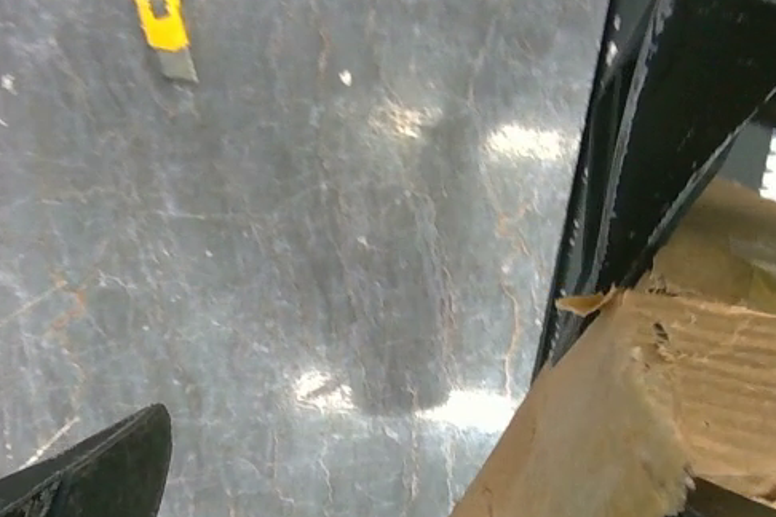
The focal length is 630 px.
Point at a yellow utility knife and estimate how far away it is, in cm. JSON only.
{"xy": [158, 2], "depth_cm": 36.3}
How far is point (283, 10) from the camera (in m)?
0.372
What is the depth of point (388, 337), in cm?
40.5
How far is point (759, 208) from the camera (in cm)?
15.8
